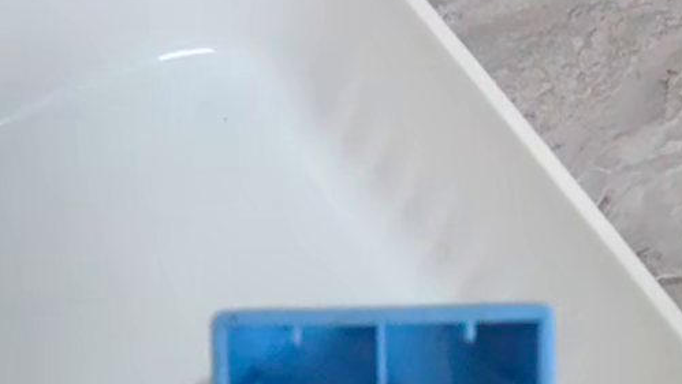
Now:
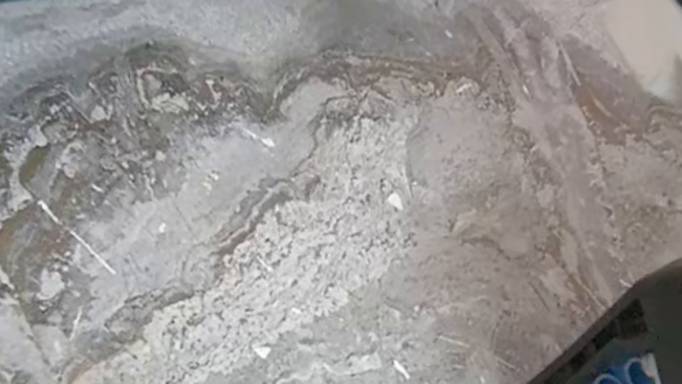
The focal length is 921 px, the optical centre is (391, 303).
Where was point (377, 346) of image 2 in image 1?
out of view
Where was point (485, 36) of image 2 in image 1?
out of view
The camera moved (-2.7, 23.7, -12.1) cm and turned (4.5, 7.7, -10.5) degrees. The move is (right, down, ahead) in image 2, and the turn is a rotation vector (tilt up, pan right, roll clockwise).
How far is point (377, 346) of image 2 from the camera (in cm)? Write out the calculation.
Same point in image 1: out of view, so can't triangulate
Estimated depth ≈ 28.0 cm
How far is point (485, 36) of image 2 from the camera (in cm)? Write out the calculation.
Same point in image 1: out of view, so can't triangulate
Estimated depth ≈ 36.9 cm
